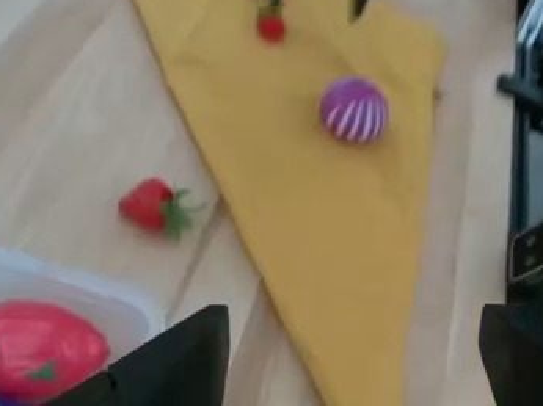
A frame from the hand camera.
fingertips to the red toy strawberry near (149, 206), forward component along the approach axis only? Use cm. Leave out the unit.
20.4
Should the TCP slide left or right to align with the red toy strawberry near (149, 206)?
left
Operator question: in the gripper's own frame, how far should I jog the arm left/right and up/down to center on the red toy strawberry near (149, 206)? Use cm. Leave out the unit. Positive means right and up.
(-11.1, -3.0)
